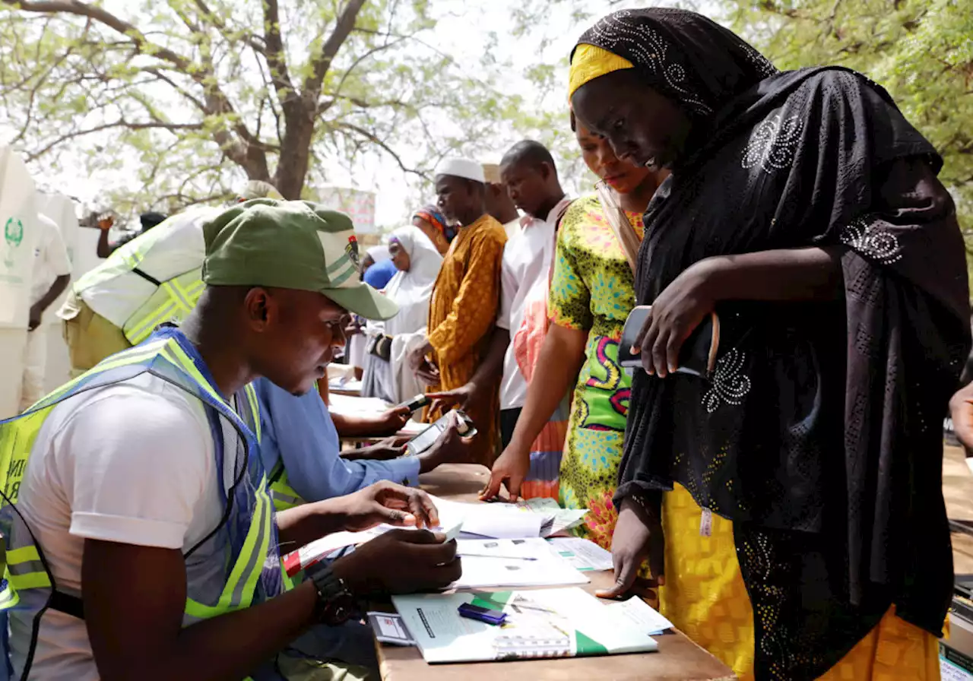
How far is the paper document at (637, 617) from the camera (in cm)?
136.5
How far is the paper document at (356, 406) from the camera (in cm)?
418.0
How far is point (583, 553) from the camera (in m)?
1.73
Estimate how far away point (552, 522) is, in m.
1.96
